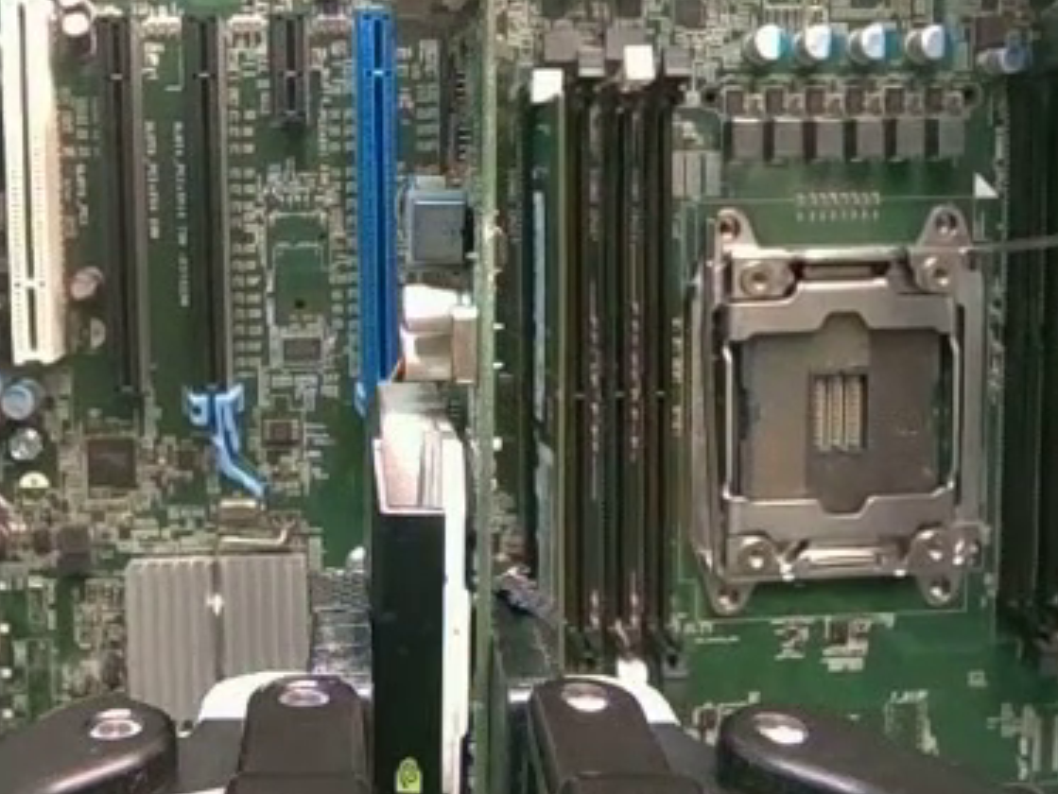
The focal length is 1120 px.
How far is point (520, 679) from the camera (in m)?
0.120
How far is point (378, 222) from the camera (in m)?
0.269
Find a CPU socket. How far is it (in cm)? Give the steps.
Position in the image: (838, 449)
Edges: (836, 248), (836, 577)
Size in the image = 577 - 248 = 329 px
Actual size: about 8.3 cm
Distance = focal length * actual size / size in the image = 1120 * 8.3 / 329 = 28.3 cm
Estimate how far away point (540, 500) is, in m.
0.266
